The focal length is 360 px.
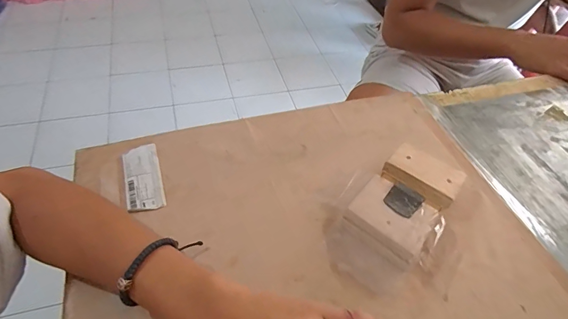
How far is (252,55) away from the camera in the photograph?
2.075m

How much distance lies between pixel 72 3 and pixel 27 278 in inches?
77.40

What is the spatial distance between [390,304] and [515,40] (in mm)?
570

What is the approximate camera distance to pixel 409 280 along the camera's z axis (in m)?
0.341

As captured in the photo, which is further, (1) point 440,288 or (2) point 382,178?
(2) point 382,178

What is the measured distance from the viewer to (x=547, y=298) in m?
0.339

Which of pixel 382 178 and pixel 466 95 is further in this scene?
pixel 466 95

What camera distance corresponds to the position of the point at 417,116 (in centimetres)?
50.6

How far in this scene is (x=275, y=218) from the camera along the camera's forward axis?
386 mm

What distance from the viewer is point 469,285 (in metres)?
0.345

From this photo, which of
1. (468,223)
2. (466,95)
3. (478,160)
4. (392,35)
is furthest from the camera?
(392,35)

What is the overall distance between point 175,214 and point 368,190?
8.06 inches

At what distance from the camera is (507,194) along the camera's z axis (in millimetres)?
427

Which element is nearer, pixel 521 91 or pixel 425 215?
pixel 425 215

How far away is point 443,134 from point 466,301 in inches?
8.95

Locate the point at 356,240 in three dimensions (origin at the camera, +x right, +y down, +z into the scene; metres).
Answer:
(0.073, 0.081, 0.365)

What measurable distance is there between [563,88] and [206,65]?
5.726ft

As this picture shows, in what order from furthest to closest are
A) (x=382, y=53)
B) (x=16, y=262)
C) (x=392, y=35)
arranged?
1. (x=382, y=53)
2. (x=392, y=35)
3. (x=16, y=262)

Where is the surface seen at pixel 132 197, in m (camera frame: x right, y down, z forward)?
(-0.166, 0.042, 0.398)

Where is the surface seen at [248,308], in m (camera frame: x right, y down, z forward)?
(-0.026, 0.108, 0.265)

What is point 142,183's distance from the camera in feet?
1.344

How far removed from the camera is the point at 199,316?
0.862ft

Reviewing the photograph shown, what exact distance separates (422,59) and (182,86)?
136.0 cm
